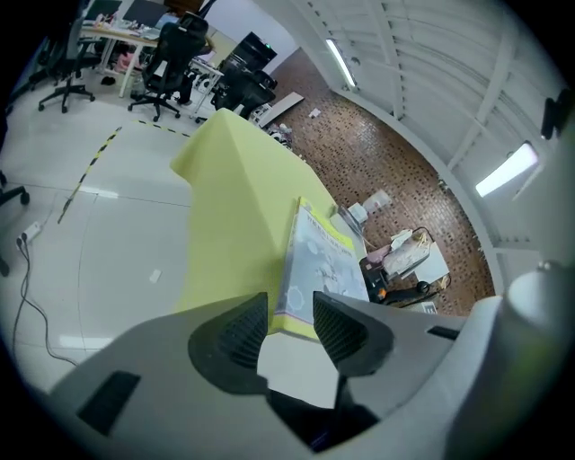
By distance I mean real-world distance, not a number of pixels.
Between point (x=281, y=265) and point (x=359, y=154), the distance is 11 feet.
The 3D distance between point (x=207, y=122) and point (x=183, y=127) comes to 6 feet.
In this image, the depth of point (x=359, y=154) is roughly 8 feet.
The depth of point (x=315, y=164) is 10 feet.
